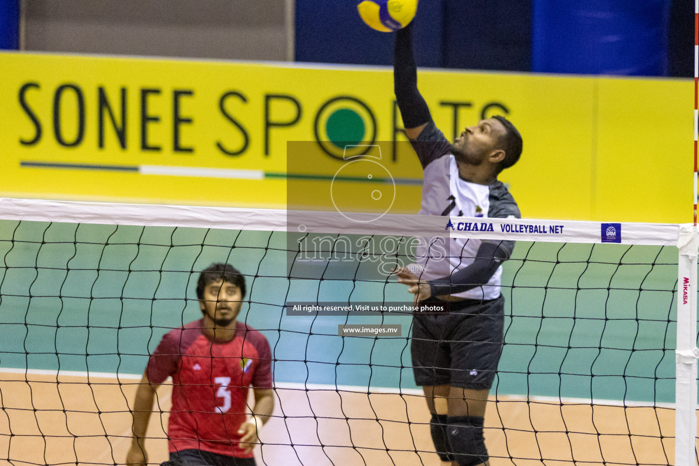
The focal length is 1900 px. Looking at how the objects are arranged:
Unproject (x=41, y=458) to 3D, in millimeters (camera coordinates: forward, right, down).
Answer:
(10013, -1619, 1186)

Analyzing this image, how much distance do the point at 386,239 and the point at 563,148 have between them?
3189mm

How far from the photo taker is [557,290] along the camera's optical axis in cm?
1728

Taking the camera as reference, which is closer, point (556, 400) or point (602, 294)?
point (556, 400)

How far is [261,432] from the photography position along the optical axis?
1092cm

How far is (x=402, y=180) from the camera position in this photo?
21.1 m

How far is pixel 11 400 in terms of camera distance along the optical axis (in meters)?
11.9

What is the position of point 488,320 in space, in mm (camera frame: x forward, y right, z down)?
(8072, 590, 373)

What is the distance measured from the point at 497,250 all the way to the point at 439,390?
0.74 meters

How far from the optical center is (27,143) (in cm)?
2145

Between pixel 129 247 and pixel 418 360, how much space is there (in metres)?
11.8

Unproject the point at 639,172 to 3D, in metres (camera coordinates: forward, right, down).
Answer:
(20.46, 3.12, -0.65)

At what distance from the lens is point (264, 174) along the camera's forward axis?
2131 cm

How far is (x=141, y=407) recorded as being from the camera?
305 inches

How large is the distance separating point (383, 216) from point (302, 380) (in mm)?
5325

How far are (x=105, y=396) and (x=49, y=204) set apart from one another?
4.41 meters

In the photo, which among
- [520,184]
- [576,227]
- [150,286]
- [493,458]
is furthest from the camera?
[520,184]

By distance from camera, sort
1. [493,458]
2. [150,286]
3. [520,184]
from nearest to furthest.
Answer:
[493,458] → [150,286] → [520,184]

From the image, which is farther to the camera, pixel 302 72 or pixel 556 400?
pixel 302 72

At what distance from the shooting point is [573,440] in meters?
11.1

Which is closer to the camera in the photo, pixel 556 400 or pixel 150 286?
pixel 556 400

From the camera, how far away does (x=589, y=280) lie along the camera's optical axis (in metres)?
17.6

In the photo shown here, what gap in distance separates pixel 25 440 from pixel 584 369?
450 cm
